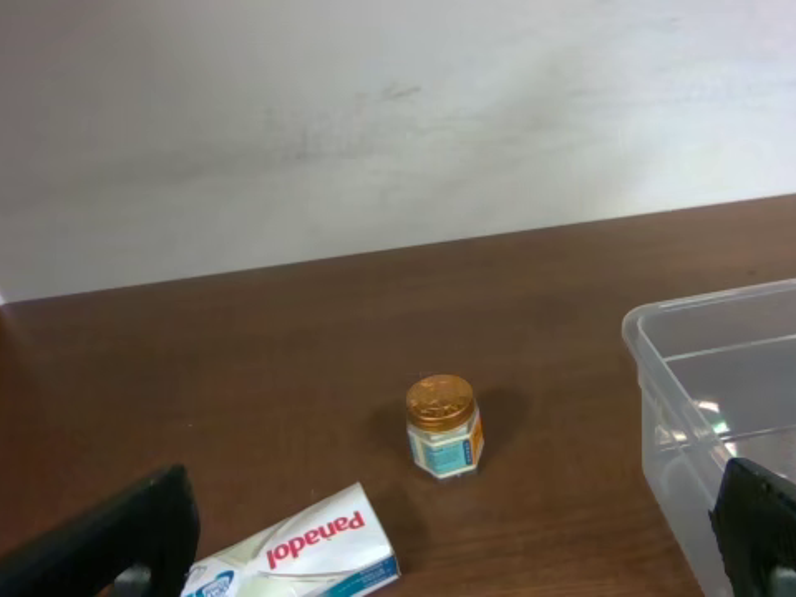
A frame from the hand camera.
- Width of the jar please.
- ~0.043 m
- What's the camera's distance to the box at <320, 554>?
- ~0.259 m
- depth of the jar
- ~0.307 m
